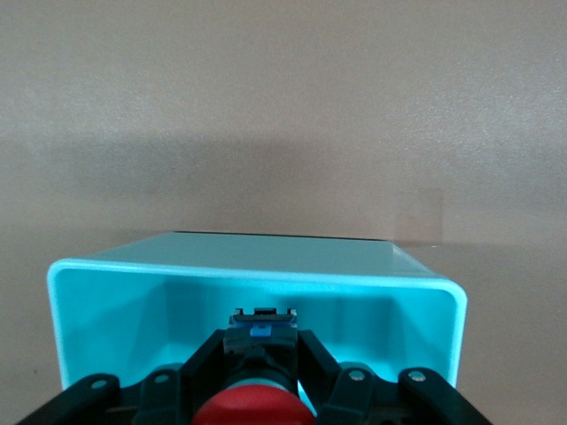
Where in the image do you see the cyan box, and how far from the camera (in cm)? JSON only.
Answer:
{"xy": [258, 273], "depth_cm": 12.2}

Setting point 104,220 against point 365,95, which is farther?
point 104,220

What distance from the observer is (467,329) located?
0.190 meters

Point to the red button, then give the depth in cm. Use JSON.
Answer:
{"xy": [258, 413], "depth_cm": 8.9}

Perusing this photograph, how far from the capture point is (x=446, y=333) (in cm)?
12.3

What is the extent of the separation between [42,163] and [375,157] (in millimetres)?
187

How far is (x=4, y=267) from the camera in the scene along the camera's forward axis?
8.35 inches

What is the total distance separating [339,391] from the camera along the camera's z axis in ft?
0.318

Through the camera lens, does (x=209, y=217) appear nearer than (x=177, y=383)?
No

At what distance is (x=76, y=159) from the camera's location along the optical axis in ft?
0.632

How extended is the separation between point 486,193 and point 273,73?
125 mm

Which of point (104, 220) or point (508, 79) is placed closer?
point (508, 79)

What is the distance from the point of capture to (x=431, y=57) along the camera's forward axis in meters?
0.164

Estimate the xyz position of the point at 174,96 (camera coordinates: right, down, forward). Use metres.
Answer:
(-0.059, -0.063, 0.180)

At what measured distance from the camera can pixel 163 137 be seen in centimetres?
18.5

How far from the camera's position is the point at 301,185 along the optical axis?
18.3 centimetres

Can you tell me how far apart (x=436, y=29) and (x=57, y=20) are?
0.630 ft

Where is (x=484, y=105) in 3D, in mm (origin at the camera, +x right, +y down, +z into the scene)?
(96, -54, 166)

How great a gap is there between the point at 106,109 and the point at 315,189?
0.121 metres
